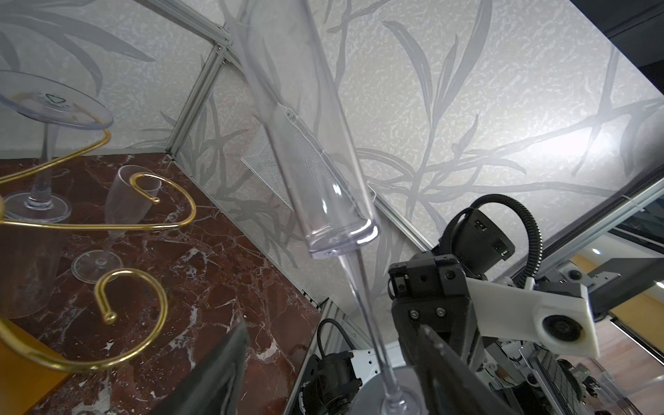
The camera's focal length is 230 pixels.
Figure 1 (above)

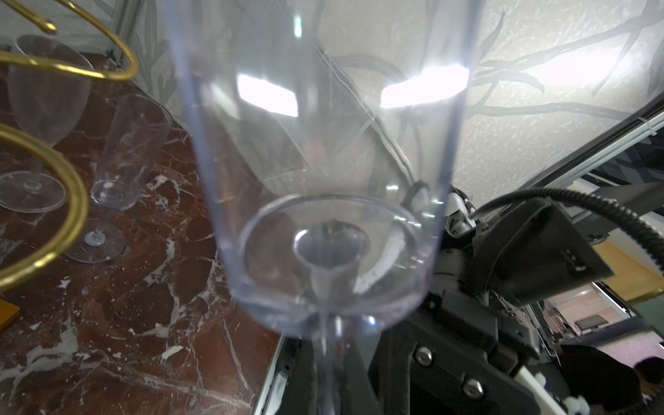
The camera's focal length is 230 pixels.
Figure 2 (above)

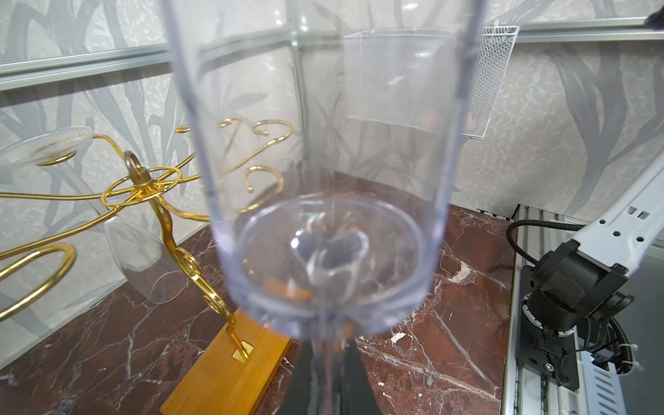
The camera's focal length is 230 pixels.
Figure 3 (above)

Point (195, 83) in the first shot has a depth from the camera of 720mm.
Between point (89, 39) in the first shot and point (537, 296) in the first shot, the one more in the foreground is point (537, 296) in the first shot.
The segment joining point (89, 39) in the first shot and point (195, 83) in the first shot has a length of 273mm.
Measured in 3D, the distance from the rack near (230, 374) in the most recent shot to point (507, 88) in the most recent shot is 755mm.
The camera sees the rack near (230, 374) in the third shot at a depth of 355mm.
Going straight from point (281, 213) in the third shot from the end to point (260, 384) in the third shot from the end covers 446mm.
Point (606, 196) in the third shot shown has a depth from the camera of 521mm.
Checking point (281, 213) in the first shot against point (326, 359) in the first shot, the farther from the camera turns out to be point (281, 213) in the first shot.
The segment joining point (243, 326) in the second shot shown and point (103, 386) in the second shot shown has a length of 191mm.
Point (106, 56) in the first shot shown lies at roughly 497mm from the camera.
